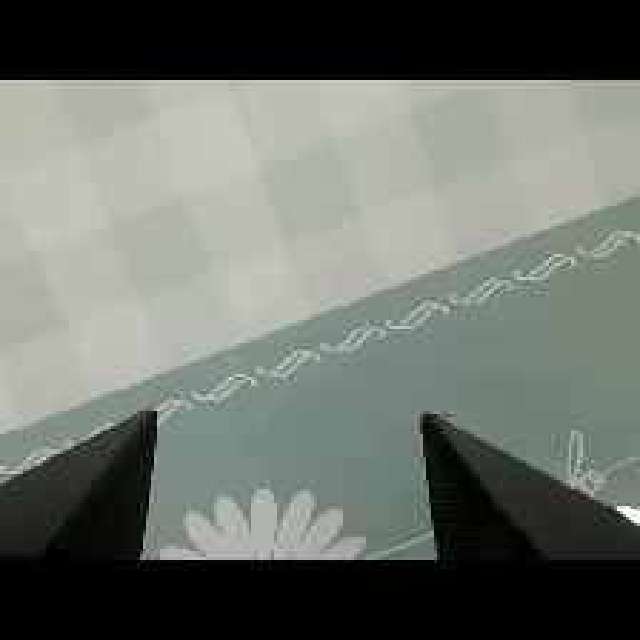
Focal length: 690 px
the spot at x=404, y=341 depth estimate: 14 inches
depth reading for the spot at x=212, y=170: 13 inches
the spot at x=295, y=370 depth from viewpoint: 14 inches
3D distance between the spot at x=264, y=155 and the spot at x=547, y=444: 8 inches
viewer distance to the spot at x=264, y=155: 13 inches
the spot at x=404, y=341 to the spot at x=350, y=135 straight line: 4 inches
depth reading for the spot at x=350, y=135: 13 inches
